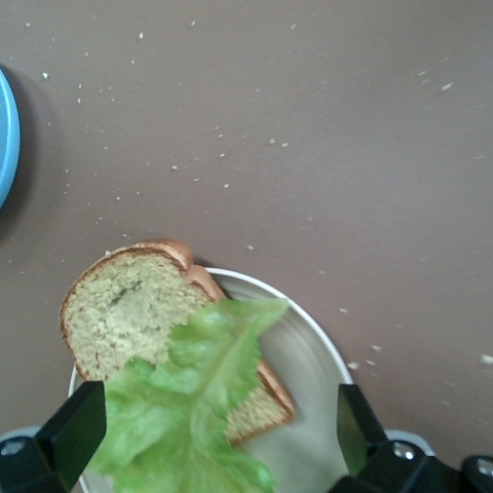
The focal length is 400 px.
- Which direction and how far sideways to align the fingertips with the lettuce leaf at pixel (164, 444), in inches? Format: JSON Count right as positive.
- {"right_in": -1.2}
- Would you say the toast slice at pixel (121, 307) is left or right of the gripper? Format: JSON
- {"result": "left"}
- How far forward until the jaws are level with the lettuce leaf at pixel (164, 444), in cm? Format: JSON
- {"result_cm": 1.6}
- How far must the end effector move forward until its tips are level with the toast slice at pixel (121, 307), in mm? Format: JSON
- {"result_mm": 88}
